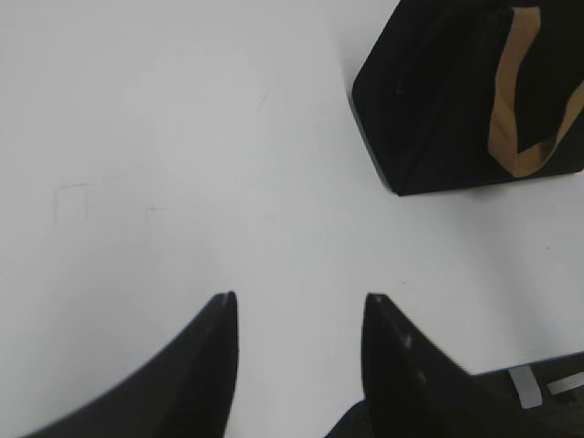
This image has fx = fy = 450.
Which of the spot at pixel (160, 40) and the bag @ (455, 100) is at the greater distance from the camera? The spot at pixel (160, 40).
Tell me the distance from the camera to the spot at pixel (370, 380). Around 10.8 cm.
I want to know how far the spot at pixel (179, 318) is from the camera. Around 34.2 cm.
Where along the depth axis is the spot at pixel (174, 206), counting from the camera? Around 39.3 cm.
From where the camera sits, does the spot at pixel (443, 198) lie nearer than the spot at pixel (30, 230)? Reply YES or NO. NO.
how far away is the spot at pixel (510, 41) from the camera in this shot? Around 31.4 cm.
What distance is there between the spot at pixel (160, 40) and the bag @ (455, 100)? Around 34.0 cm.
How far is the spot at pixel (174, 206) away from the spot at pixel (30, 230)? Around 11.2 cm.
